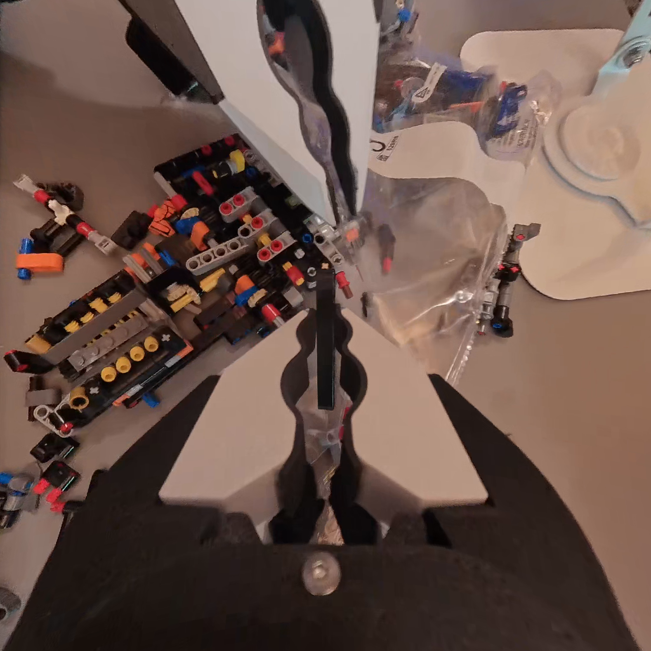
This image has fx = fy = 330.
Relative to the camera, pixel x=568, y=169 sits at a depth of ten inches.
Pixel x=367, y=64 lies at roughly five inches from the camera.
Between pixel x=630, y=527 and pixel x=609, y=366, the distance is four inches.
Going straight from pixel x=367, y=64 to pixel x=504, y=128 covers six inches.
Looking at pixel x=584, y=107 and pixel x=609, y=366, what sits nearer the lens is pixel x=609, y=366.
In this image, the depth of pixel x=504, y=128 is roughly nine inches.
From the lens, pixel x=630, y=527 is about eight inches away.
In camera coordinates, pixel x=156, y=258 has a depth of eight inches.
